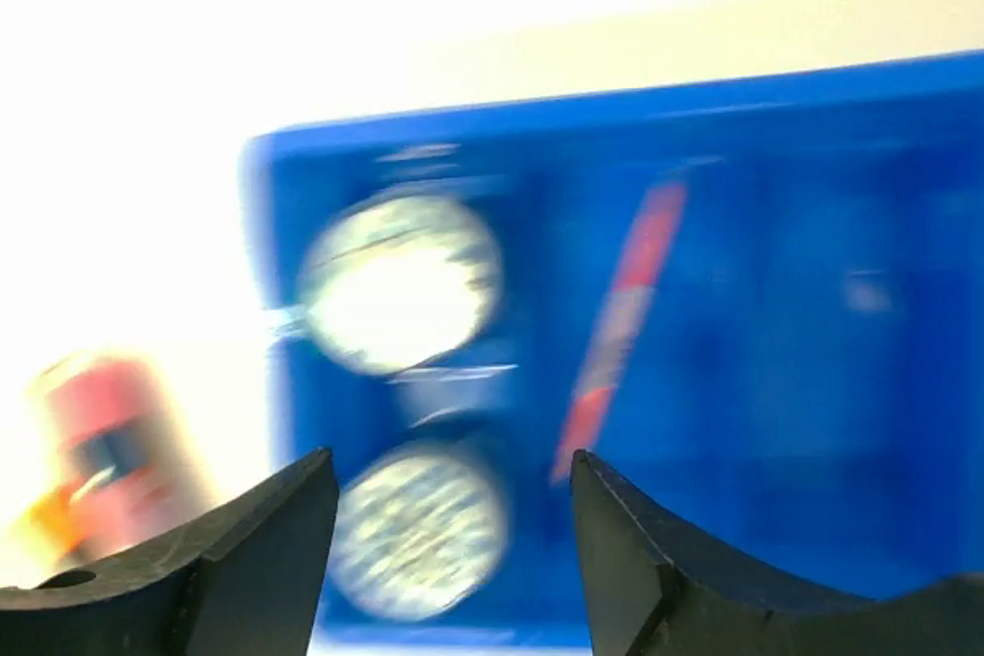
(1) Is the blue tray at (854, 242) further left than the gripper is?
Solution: no
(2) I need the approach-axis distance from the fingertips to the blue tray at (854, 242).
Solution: 14.1 centimeters
